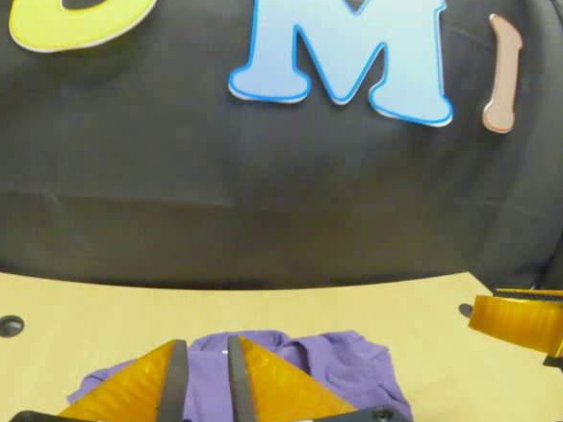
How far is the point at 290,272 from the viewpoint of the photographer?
565 millimetres

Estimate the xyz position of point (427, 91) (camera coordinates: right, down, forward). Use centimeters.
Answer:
(26.7, -22.6, 45.6)

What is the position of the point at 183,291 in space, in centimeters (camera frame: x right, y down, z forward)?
(-17.1, 16.7, 51.4)

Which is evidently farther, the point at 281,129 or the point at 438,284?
the point at 438,284

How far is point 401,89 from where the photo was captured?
0.451 meters

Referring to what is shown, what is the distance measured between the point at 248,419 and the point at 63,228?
521 millimetres

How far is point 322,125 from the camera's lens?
460mm

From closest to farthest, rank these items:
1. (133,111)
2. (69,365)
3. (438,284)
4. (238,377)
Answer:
(238,377), (69,365), (133,111), (438,284)

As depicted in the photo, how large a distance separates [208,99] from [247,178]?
152 mm

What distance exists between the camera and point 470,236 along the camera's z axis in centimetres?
64.9

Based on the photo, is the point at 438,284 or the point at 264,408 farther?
the point at 438,284

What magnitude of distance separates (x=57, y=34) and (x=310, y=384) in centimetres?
60.8

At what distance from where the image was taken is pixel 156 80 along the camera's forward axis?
0.399 m

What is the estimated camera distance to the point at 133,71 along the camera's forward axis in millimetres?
386

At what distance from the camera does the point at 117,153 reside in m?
0.422

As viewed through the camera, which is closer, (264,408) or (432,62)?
(264,408)

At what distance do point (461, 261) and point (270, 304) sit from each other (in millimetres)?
509

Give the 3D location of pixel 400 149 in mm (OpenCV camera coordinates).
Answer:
(214, -118, 503)

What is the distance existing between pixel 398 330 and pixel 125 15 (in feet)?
2.475

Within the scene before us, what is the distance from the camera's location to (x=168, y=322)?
1.415 feet

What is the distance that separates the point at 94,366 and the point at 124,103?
0.445m

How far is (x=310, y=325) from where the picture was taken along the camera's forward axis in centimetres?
48.2

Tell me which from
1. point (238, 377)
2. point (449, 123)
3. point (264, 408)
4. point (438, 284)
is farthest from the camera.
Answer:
point (438, 284)
